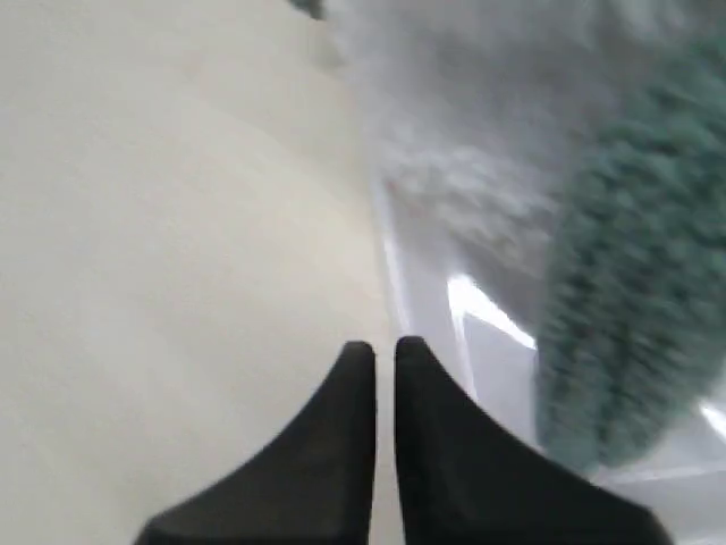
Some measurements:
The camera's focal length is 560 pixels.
Point (474, 472) is how far from the camera?
(A) 0.03 m
(B) 0.04 m
(C) 0.02 m
(D) 0.07 m
Answer: D
Point (360, 298) is how far from the camera?
(A) 0.21 m
(B) 1.36 m
(C) 0.39 m
(D) 0.73 m
Answer: A
Point (655, 282) is how far from the camera?
(A) 0.02 m
(B) 0.01 m
(C) 0.08 m
(D) 0.04 m
Answer: C
Point (399, 248) is how far from the camera?
(A) 0.21 m
(B) 0.11 m
Answer: A
